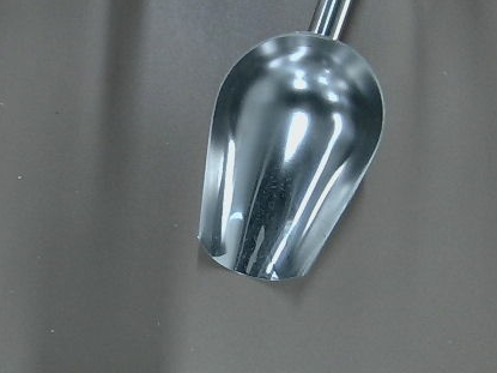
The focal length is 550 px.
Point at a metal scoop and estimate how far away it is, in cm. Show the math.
Position in the image: (296, 128)
Edge pixels: (222, 83), (383, 112)
Size in the image = sqrt((383 - 222)^2 + (112 - 83)^2) = 164 px
True size ≈ 9.2 cm
Distance = focal length * true size / size in the image = 550 * 9.2 / 164 = 30.9 cm
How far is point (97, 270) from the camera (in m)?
0.363
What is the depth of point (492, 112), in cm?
35.1
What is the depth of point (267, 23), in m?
0.368
